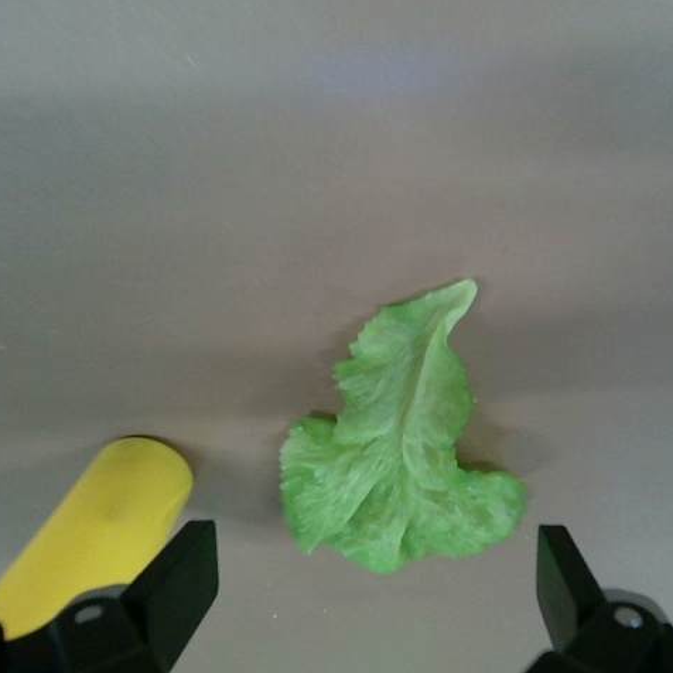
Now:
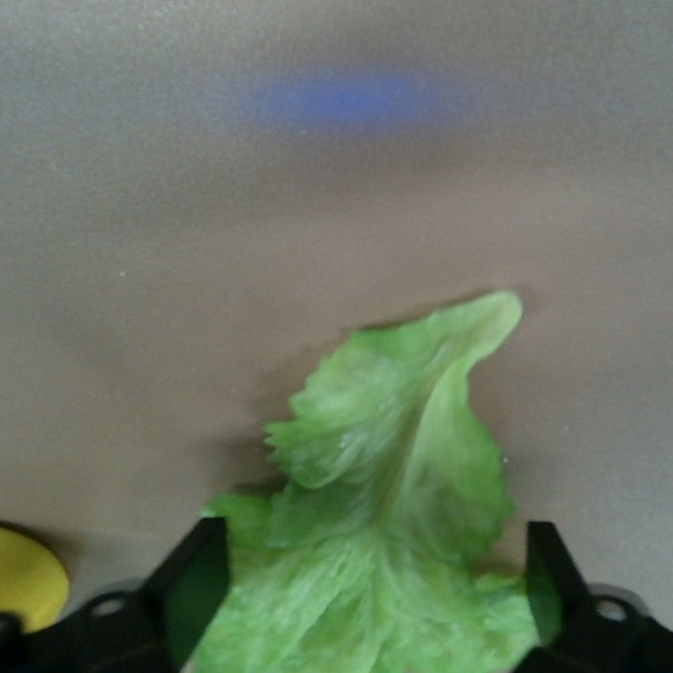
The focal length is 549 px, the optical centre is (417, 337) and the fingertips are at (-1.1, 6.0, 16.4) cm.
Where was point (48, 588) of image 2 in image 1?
[181, 483]
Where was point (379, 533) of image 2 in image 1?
[402, 437]
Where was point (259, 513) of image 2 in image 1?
[328, 428]
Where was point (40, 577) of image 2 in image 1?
[177, 475]
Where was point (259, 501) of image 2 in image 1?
[327, 421]
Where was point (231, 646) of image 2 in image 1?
[313, 512]
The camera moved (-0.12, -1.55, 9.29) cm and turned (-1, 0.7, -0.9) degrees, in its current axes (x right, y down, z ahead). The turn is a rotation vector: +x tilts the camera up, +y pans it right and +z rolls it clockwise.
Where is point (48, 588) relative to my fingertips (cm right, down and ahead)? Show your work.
Match in image 1: (181, 483)
Lens distortion: small
With the camera's turn undone = (181, 483) rotated by (1, -0.7, 0.9) degrees = (172, 470)
Shift in x = 172 - 48 = 124 px
Pixels from centre = 172 - 417 = -245 px
Depth = (focal length * move right - pixels from centre * move ahead) / shift = (549 * (-0.12) - (-245) * 9.29) / 124 = (-65.88 - (-2276.05)) / 124 = 2210.17 / 124 = 17.8 cm
Right of the camera ≈ -12.1 cm
Down from the camera ≈ 8.3 cm
From the fingertips = (right, down, depth) - fingertips = (-12.1, 8.3, 17.8) - (-1.1, 6.0, 16.4) = (-11.0, 2.3, 1.4) cm
Would the fingertips close on that exact spot? no
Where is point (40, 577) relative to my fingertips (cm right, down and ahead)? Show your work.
Match in image 1: (177, 475)
Lens distortion: small
With the camera's turn undone = (177, 475) rotated by (1, -0.7, 0.9) degrees = (168, 462)
Shift in x = 168 - 40 = 128 px
Pixels from centre = 168 - 417 = -249 px
Depth = (focal length * move right - pixels from centre * move ahead) / shift = (549 * (-0.12) - (-249) * 9.29) / 128 = (-65.88 - (-2313.21)) / 128 = 2247.33 / 128 = 17.6 cm
Right of the camera ≈ -12.3 cm
Down from the camera ≈ 7.8 cm
From the fingertips = (right, down, depth) - fingertips = (-12.3, 7.8, 17.6) - (-1.1, 6.0, 16.4) = (-11.2, 1.8, 1.2) cm
Would the fingertips close on that exact spot? no
